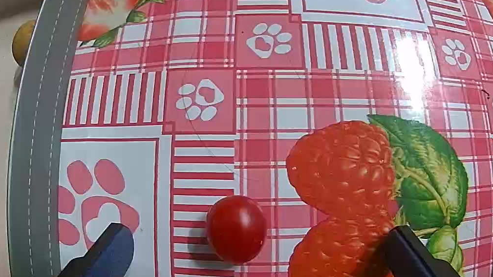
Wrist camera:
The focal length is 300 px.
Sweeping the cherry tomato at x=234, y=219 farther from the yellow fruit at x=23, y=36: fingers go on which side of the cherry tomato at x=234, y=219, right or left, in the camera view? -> Left
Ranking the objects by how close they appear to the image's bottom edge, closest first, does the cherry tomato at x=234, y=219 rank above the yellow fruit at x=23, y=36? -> Yes
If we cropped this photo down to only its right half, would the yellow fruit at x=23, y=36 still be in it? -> No
